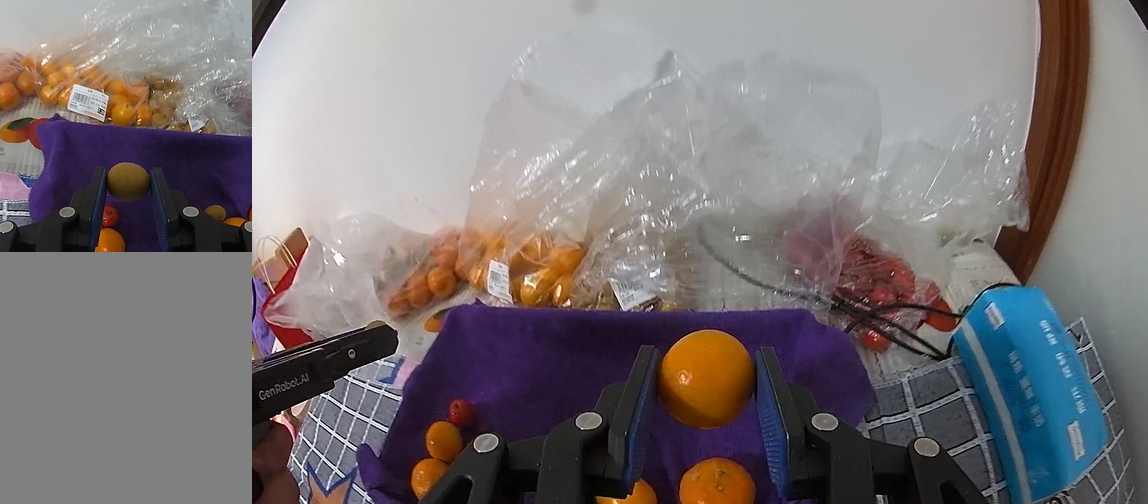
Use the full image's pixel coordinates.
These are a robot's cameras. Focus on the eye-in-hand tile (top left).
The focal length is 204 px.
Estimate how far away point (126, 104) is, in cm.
27.2
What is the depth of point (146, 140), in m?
0.245
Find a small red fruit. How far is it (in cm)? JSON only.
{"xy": [110, 215], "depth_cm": 18.2}
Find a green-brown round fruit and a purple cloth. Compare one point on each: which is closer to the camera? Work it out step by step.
Green-brown round fruit: pixel (128, 181), depth ≈ 11.0 cm
Purple cloth: pixel (197, 157), depth ≈ 26.8 cm
Depths: 11.0 < 26.8
Closer to the camera: green-brown round fruit
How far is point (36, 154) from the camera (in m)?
0.230
